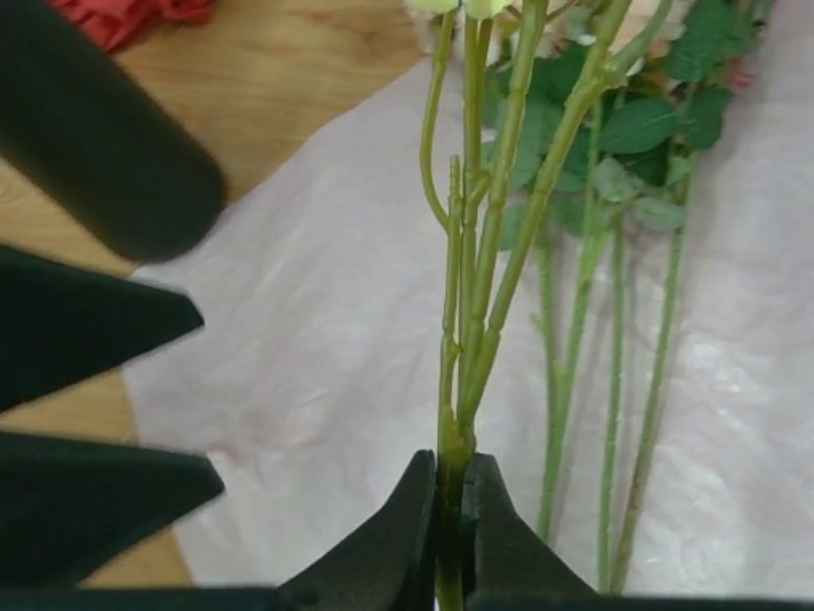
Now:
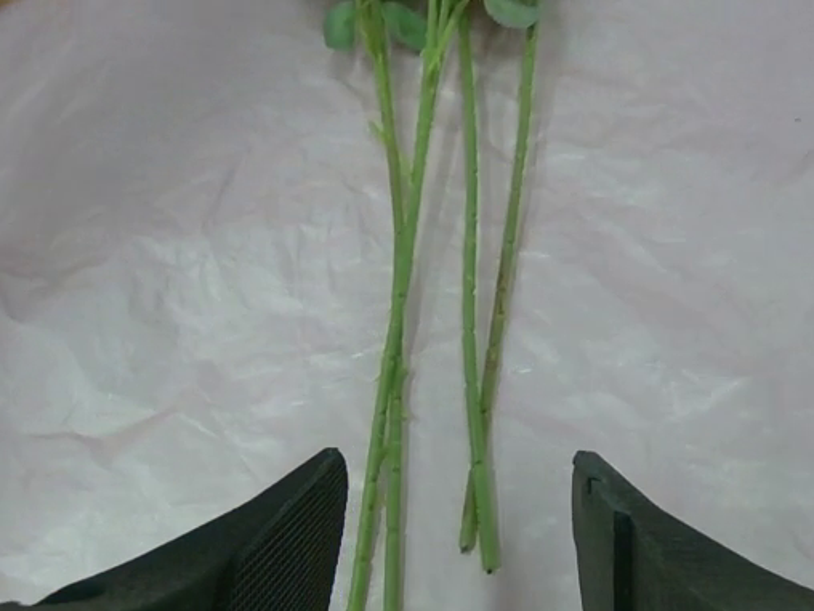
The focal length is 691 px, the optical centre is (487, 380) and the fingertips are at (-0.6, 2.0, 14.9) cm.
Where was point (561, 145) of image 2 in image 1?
[702, 335]
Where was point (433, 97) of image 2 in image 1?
[588, 284]
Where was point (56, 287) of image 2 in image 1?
[291, 461]
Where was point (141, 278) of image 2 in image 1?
[350, 457]
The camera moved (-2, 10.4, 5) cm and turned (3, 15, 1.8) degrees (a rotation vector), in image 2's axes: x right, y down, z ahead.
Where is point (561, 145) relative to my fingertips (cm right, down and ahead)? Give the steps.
Match in image 1: (702, 335)
Lens distortion: small
Without the rotation = (702, 335) rotated by (-3, -15, -1.8) degrees = (513, 369)
Shift in y = 369 − 145 = 224 px
Pixels from centre = 369 − 380 = -11 px
Depth = (focal length × move down − pixels from centre × move ahead) ÷ shift = (691 × 10.4 − (-11) × 5) ÷ 224 = (7186.4 − (-55)) ÷ 224 = 7241.4 ÷ 224 = 32.3 cm
Right of the camera = (x − centre x) × depth ÷ focal length = (561 − 487) × 32.3 ÷ 691 = 3.5 cm
Down from the camera = (y − centre y) × depth ÷ focal length = (145 − 380) × 32.3 ÷ 691 = -11.0 cm
Offset = (right, down, depth) − fingertips = (3.5, -11.0, 32.3) − (-0.6, 2.0, 14.9) = (4.1, -13.0, 17.4) cm
Between the fingers? no
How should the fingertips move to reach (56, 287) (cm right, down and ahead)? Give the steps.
Match in image 1: (291, 461)
Lens distortion: small
Without the rotation = (291, 461) rotated by (-3, -15, -1.8) degrees = (76, 520)
Shift in y = 520 − 287 = 233 px
Pixels from centre = 520 − 380 = 140 px
Depth = (focal length × move down − pixels from centre × move ahead) ÷ shift = (691 × 10.4 − 140 × 5) ÷ 233 = (7186.4 − 700) ÷ 233 = 6486.4 ÷ 233 = 27.8 cm
Right of the camera ≈ -17.5 cm
Down from the camera ≈ -3.8 cm
Offset = (right, down, depth) − fingertips = (-17.5, -3.8, 27.8) − (-0.6, 2.0, 14.9) = (-16.9, -5.8, 12.9) cm
Between the fingers? no
